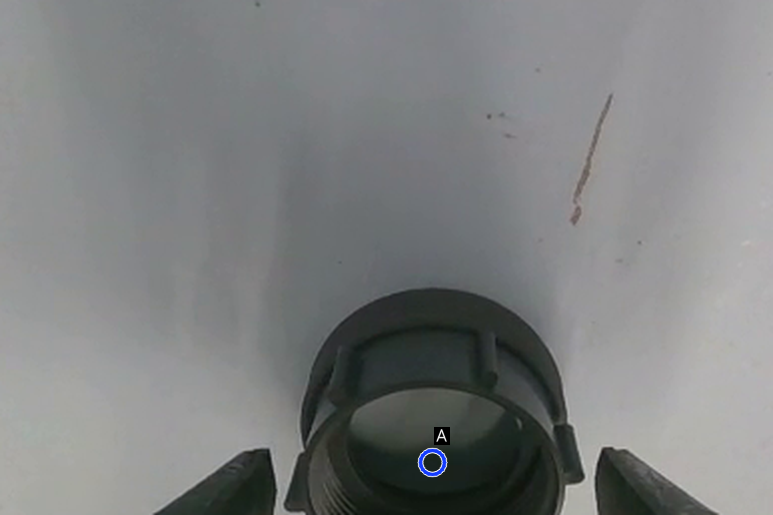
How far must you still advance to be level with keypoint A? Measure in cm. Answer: Something like 1.2 centimeters.
